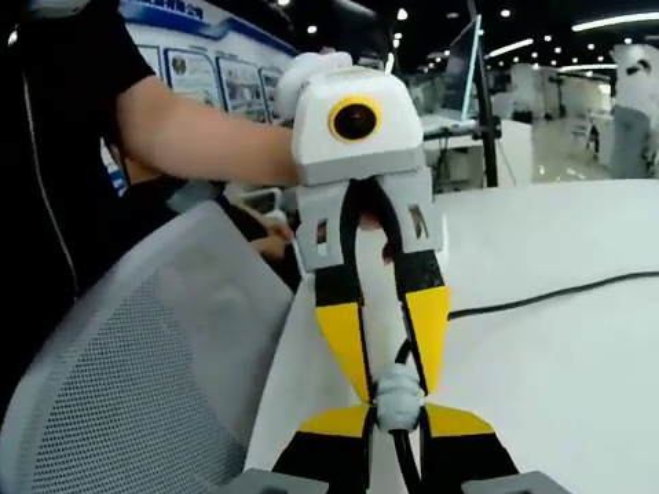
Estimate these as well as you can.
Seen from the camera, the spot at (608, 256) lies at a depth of 252 millimeters.
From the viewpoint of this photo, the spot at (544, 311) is 224 millimeters away.
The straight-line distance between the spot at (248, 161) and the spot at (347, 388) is 237 millimeters.
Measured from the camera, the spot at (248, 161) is 286 millimeters away.
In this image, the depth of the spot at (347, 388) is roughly 226 millimeters.
